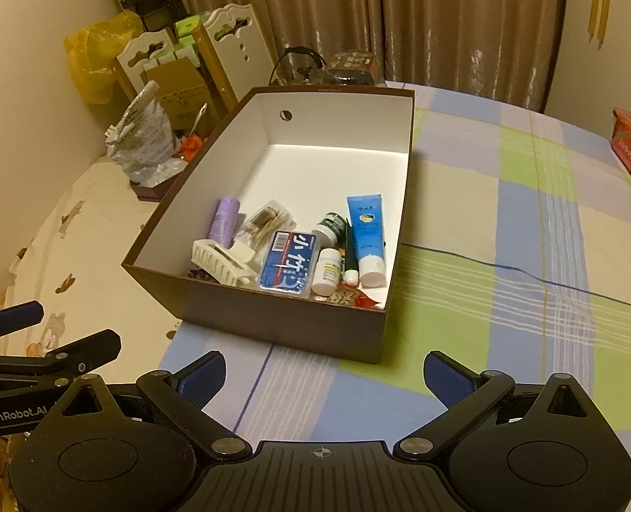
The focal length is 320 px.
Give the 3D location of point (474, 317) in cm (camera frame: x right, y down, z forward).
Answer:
(17.3, 6.5, 31.4)

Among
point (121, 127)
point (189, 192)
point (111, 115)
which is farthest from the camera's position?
point (111, 115)

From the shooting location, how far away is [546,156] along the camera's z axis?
45.3cm

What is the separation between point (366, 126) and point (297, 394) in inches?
15.14

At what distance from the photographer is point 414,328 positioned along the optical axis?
31.8 cm

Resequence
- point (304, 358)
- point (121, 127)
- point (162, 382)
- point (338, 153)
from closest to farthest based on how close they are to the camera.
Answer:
point (162, 382) < point (304, 358) < point (338, 153) < point (121, 127)

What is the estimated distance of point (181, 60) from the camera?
0.880 m

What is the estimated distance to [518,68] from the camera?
1084mm

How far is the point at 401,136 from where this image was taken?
457 mm

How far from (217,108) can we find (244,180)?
0.745 metres

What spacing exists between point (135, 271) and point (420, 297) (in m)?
0.297

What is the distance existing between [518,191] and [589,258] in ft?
0.496

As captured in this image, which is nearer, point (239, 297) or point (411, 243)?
point (239, 297)

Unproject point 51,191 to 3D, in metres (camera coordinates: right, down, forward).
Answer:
(-1.224, -0.324, 1.095)

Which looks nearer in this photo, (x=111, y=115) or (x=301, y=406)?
(x=301, y=406)

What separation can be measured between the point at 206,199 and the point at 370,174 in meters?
0.238

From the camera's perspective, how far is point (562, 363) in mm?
259

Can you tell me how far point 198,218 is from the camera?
38.4 centimetres

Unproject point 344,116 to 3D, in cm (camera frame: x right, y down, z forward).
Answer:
(4.3, -21.4, 45.8)

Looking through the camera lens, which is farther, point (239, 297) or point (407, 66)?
point (407, 66)

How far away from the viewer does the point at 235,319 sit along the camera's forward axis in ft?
0.971

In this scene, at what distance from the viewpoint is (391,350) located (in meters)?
0.308

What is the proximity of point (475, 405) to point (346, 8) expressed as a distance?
1678mm
